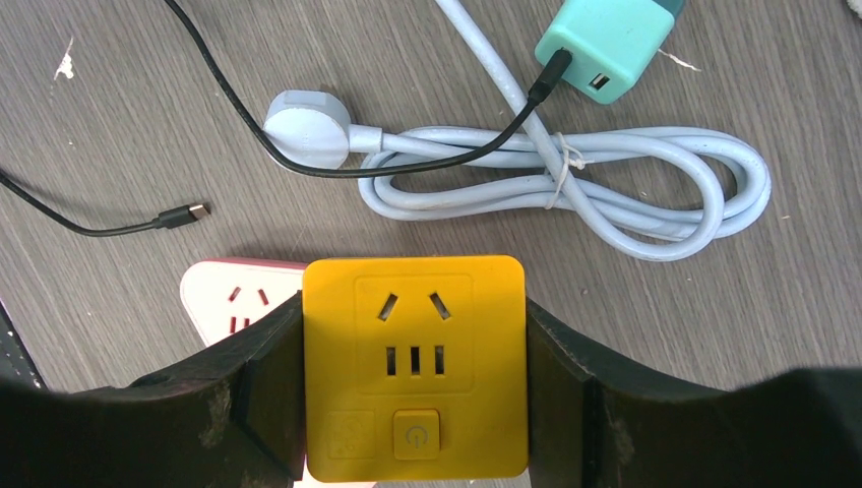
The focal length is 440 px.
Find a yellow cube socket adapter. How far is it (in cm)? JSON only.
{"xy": [414, 320], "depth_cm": 11.5}
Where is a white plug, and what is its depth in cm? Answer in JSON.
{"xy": [309, 129], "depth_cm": 17.8}
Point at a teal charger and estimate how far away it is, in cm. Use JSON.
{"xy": [612, 33], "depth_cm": 16.5}
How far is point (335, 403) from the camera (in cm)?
11.4
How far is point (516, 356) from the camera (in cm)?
11.5
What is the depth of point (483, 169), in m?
0.210
